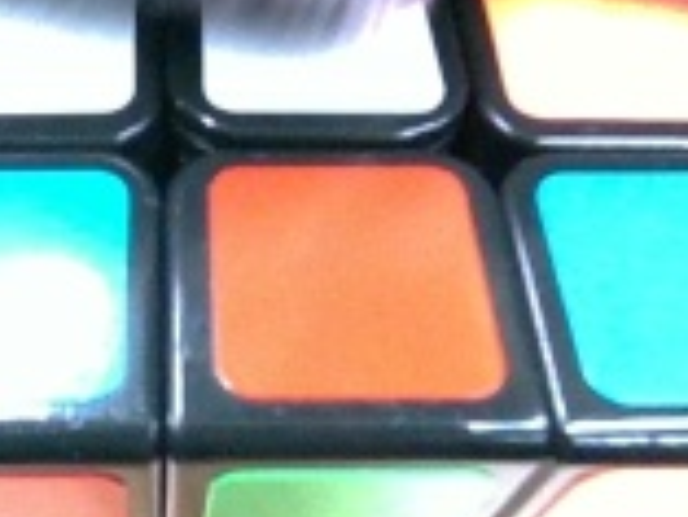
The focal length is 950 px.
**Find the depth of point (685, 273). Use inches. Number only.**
2.7

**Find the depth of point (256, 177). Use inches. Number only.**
2.6

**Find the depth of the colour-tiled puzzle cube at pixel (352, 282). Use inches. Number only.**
2.5

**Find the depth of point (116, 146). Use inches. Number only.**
2.6

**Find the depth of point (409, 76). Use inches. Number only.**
2.9

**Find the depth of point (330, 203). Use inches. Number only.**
2.6

